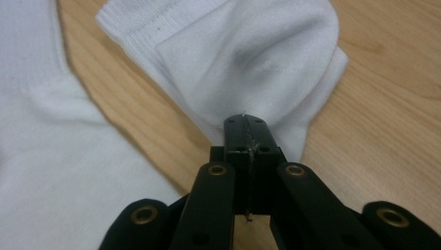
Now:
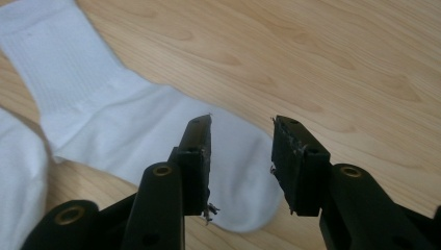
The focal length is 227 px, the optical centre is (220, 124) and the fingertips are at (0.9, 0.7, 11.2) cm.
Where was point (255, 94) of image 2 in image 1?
out of view
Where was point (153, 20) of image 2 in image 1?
[378, 57]
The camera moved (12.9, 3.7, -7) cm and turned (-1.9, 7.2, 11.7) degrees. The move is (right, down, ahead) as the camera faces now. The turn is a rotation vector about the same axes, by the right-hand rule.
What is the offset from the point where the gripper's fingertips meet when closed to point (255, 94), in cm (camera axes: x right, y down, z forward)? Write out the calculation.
In image 1: out of view, so can't triangulate
Depth by eye ≈ 20.1 cm
Right of the camera = (x - centre x) * depth / focal length = (255 - 220) * 20.1 / 227 = 3.1 cm
Down from the camera = (y - centre y) * depth / focal length = (94 - 124) * 20.1 / 227 = -2.7 cm
Offset = (right, down, depth) - fingertips = (3.1, -2.7, 20.1) - (0.9, 0.7, 11.2) = (2.2, -3.4, 8.9) cm
If I closed now, would that point be between the fingertips? no
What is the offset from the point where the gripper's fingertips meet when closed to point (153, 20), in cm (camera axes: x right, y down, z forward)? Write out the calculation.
In image 1: (378, 57)
Lens distortion: small
Corrected for the turn = (378, 57) rotated by (1.9, -7.2, -11.7) degrees = (325, 28)
Parallax in x = 325 - 153 = 172 px
Pixels from centre = 325 - 220 = 105 px
Depth = (focal length * move right - pixels from centre * move ahead) / parallax = (227 * 12.9 - 105 * (-7)) / 172 = (2928.3 - (-735)) / 172 = 3663.3 / 172 = 21.3 cm
Right of the camera = (x - centre x) * depth / focal length = (153 - 220) * 21.3 / 227 = -6.3 cm
Down from the camera = (y - centre y) * depth / focal length = (20 - 124) * 21.3 / 227 = -9.8 cm
Offset = (right, down, depth) - fingertips = (-6.3, -9.8, 21.3) - (0.9, 0.7, 11.2) = (-7.2, -10.5, 10.1) cm
If I closed now, would that point be between the fingertips? no
